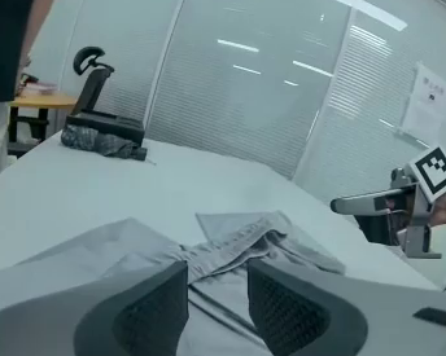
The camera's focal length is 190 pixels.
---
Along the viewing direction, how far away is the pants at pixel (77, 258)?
0.195 m
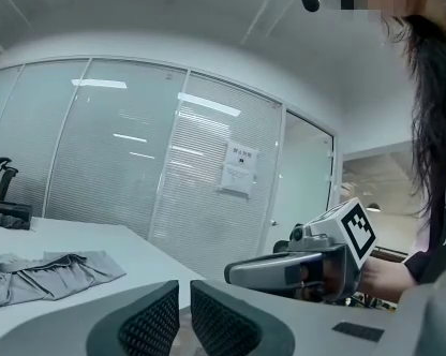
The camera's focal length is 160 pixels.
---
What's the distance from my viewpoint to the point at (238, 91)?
1.687 m
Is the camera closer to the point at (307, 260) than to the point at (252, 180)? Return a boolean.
true
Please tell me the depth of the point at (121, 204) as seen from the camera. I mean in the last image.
1.187 m
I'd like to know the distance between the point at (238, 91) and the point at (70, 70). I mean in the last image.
1.821 m
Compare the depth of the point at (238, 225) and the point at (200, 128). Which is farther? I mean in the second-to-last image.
the point at (200, 128)
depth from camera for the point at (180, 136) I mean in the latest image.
1.426 m
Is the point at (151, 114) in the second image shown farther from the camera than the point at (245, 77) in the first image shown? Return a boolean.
true
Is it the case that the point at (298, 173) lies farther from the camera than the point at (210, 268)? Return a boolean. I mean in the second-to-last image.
true
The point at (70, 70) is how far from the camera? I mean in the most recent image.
1.110 m
